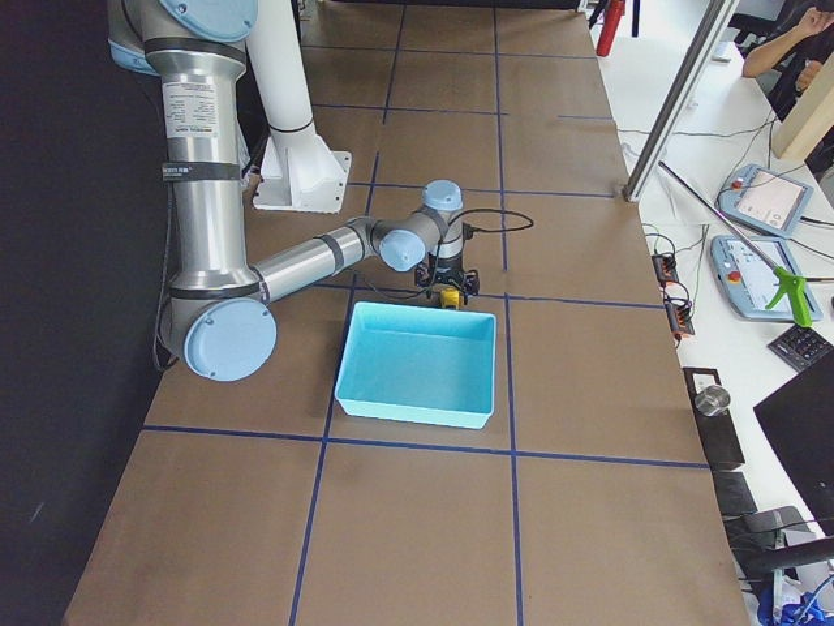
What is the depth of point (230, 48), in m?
0.57
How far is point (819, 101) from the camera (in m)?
1.55
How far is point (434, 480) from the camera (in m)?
0.97
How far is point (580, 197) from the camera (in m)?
1.45
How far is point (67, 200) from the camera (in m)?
0.88
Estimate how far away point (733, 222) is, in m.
1.49
